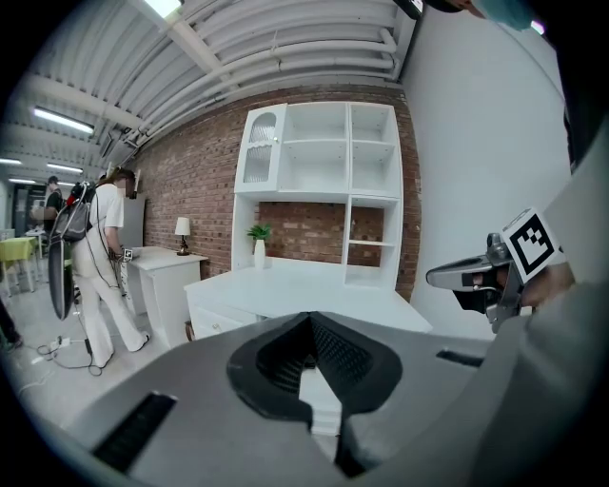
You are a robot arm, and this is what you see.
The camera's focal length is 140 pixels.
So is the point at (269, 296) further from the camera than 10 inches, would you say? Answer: Yes
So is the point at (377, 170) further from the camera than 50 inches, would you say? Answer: No
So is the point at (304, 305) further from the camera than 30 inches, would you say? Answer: No
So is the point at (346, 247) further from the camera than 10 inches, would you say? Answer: Yes
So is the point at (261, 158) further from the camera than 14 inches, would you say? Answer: Yes
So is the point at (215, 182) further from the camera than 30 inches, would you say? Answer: Yes
